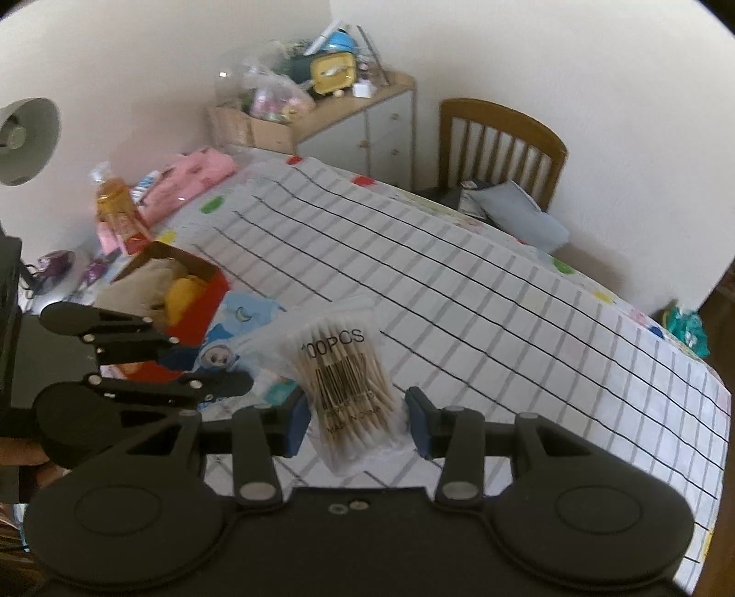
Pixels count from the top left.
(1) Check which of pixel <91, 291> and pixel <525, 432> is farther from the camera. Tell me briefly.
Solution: I think pixel <91, 291>.
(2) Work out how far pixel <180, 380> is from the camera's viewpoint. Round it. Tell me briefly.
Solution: Its depth is about 0.18 m.
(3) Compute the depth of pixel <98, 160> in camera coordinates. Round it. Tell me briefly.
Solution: It's 0.60 m away.
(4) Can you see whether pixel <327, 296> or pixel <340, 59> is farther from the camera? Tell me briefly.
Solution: Pixel <340, 59> is further.
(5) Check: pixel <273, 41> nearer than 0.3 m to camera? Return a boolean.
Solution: False
